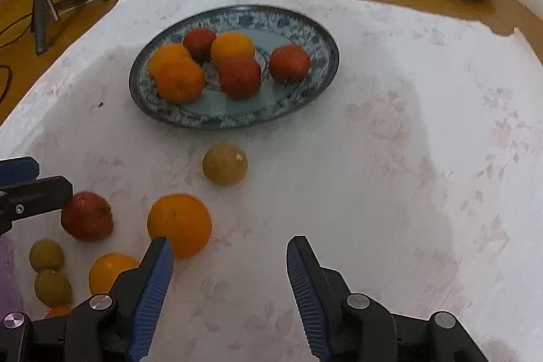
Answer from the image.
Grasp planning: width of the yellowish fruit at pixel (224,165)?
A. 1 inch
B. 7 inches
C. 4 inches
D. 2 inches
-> A. 1 inch
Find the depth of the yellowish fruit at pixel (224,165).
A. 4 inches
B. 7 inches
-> B. 7 inches
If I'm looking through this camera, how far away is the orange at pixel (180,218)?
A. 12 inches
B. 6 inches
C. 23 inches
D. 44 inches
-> B. 6 inches
